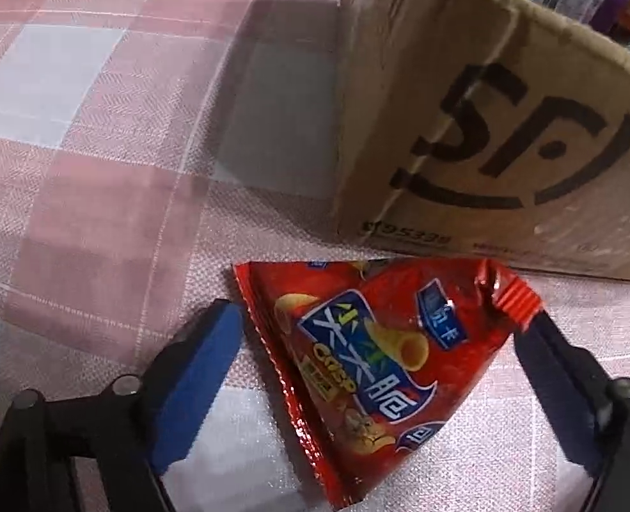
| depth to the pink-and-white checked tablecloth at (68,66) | 7.1 in |
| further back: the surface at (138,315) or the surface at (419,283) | The surface at (138,315) |
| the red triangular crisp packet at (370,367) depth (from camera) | 4.4 in |
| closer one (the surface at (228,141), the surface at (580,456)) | The surface at (580,456) |
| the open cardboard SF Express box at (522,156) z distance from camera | 3.8 in |
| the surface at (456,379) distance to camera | 4.0 in |
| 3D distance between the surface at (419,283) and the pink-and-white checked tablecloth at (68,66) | 8.9 in |
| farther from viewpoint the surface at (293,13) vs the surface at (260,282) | The surface at (293,13) |
